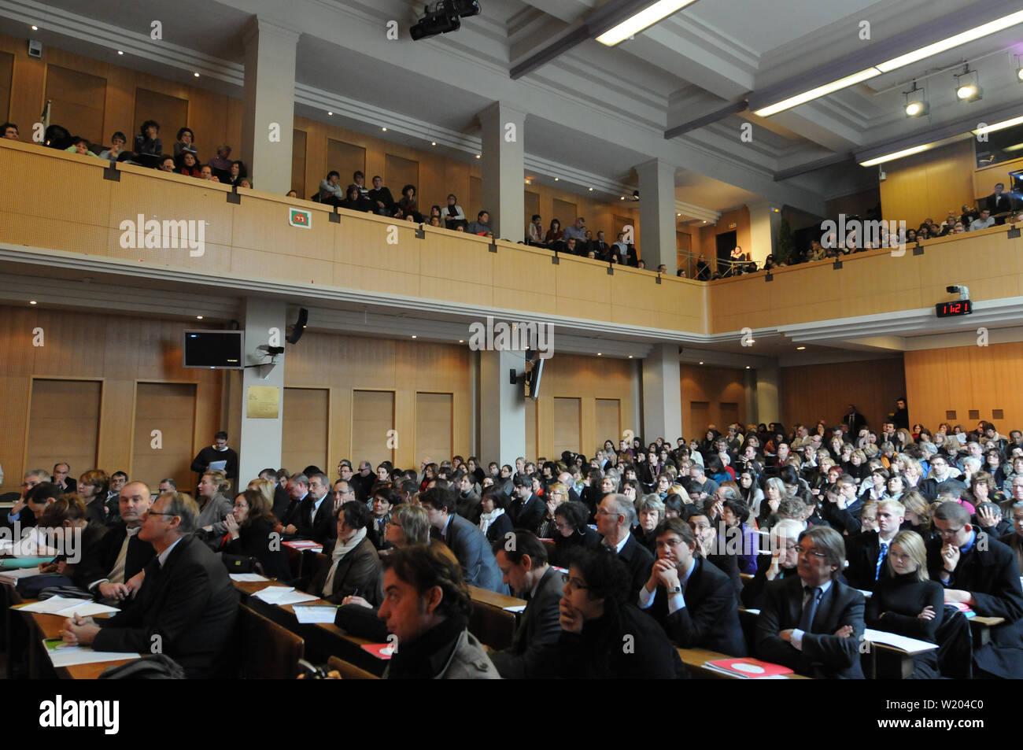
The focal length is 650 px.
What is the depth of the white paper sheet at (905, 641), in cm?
317.0
